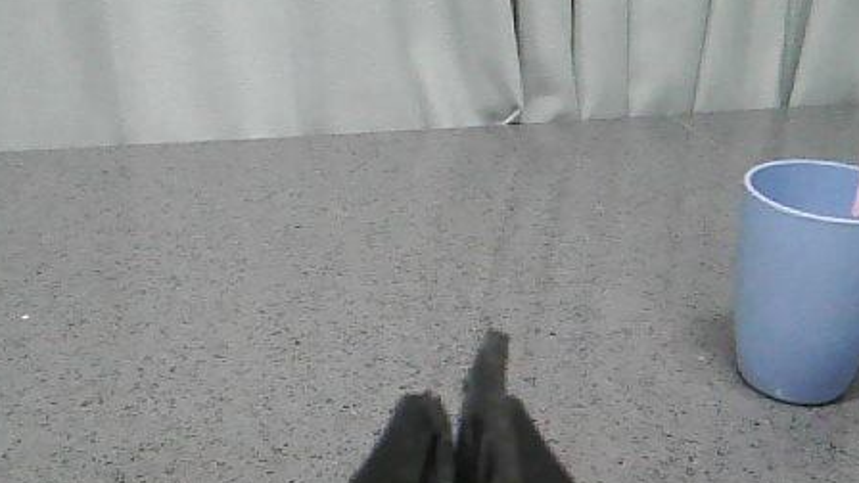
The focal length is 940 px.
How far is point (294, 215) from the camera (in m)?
0.66
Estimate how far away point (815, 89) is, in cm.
94.5
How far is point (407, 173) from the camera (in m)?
0.74
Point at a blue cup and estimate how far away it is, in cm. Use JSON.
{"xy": [815, 265], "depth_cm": 42.2}
